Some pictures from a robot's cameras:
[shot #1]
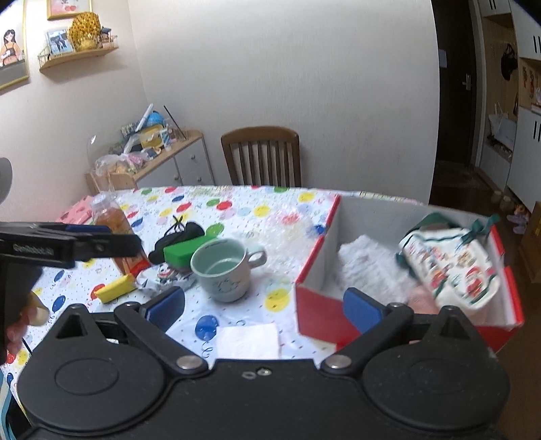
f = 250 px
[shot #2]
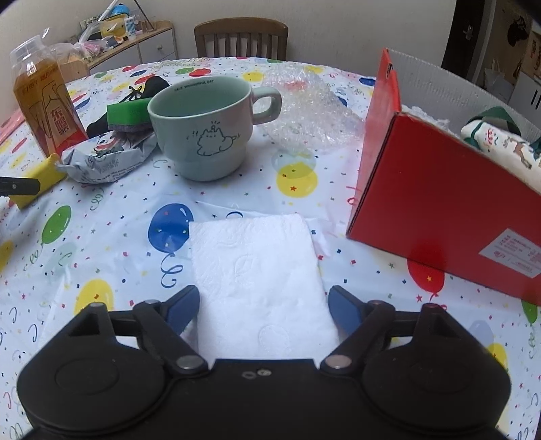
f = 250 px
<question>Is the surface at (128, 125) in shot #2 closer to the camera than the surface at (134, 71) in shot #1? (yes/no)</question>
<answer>Yes.</answer>
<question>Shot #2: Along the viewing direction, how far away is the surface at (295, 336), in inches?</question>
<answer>5.6 in.</answer>
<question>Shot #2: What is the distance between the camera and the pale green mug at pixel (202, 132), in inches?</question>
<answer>6.7 in.</answer>
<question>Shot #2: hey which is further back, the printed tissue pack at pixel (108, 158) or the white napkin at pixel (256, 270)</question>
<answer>The printed tissue pack.</answer>
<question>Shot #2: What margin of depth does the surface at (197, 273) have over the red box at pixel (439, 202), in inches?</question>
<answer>1.8 in.</answer>
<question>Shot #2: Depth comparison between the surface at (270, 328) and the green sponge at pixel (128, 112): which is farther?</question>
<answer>The green sponge at pixel (128, 112).</answer>
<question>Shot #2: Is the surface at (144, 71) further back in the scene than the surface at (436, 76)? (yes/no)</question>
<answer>Yes.</answer>
